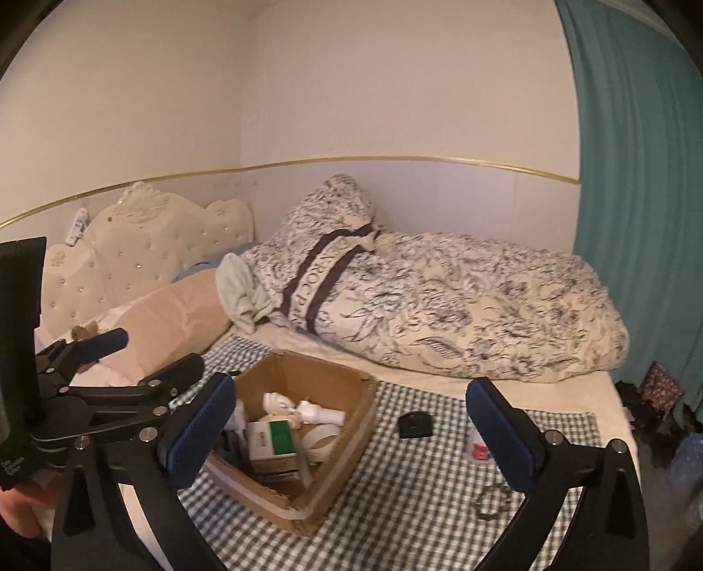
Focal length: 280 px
<question>What depth would a depth sensor at the camera report for the red label at 478,448? Round it. Reply in plain English.</question>
<answer>It's 38 centimeters away.</answer>
<question>How far does pixel 425,113 lie from the point of view of this shot? Round it. Reply in plain English.</question>
<answer>About 114 centimeters from the camera.</answer>
<question>Checking: how far is pixel 215,272 from my camera right now? Round it. Reply in plain English.</question>
<answer>Looks like 97 centimeters.</answer>
<question>How far from the camera would you say pixel 208,298 is? Round it. Reply in plain English.</question>
<answer>Roughly 86 centimeters from the viewpoint.</answer>
<question>From this vantage point, how far off is the open cardboard box at 339,466? Round it. Reply in plain English.</question>
<answer>33 centimeters or so.</answer>
<question>Could you check if pixel 499,438 is closer to the camera than 4 centimeters?</question>
<answer>No.</answer>
